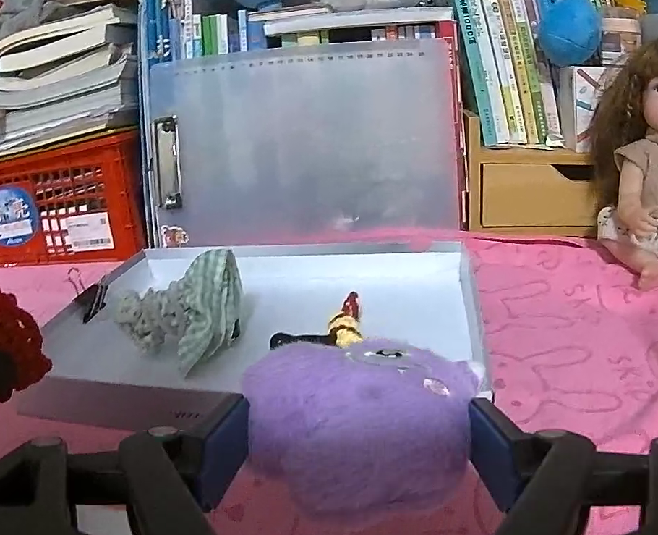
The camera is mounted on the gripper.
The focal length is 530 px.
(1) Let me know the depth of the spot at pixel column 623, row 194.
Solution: 45.9 centimeters.
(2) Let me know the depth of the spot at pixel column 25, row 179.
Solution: 58.7 centimeters.
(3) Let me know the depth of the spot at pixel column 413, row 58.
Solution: 52.8 centimeters.
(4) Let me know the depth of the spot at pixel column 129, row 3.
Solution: 54.8 centimeters.
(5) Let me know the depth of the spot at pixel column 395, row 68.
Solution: 53.3 centimeters.
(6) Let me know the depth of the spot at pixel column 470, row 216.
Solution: 57.8 centimeters.
